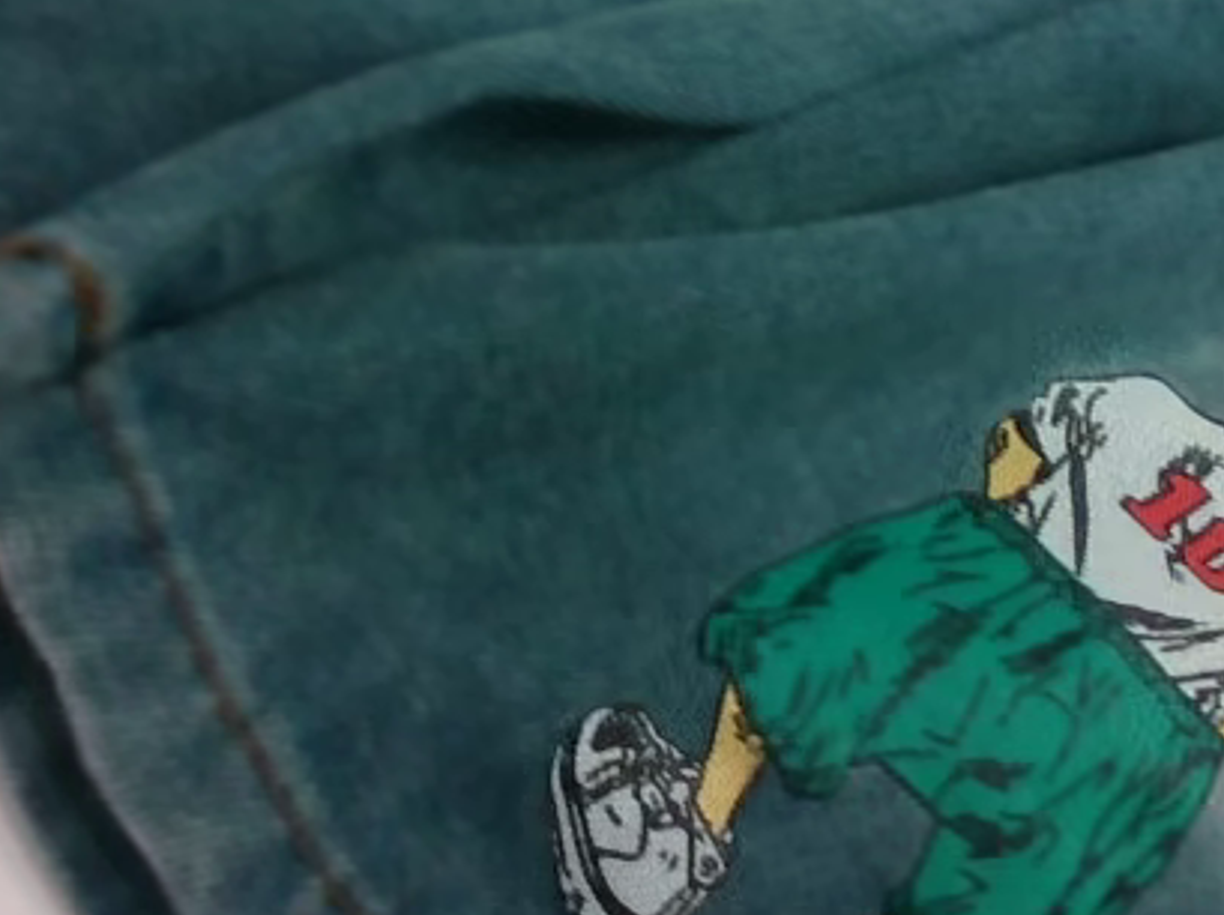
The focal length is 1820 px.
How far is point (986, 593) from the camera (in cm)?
24.3
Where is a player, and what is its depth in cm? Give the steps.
Location: (1051, 650)
Edge pixels: (867, 525), (1115, 914)
Span in the image = √((1115 - 867)² + (914 - 525)²) = 461 px
Real span ≈ 5.7 cm
Distance = focal length × real span / span in the image = 1820 × 5.7 / 461 = 22.5 cm
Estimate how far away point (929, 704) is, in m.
0.231
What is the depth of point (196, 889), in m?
0.182
